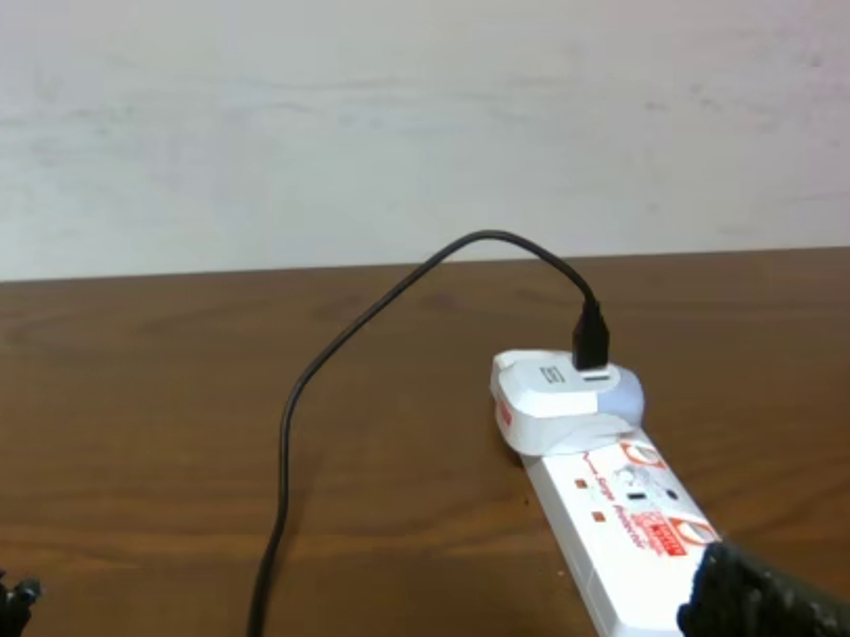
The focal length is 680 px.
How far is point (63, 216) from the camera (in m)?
0.589
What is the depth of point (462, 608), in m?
0.296
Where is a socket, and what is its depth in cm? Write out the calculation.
Location: (621, 525)
Edges: (573, 574), (705, 516)
Size in pixels = sqrt((705 - 573)^2 + (574 - 516)^2) = 144 px
Physical size: about 6.7 cm
Distance = focal length * physical size / size in pixels = 680 * 6.7 / 144 = 31.6 cm
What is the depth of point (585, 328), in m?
0.339
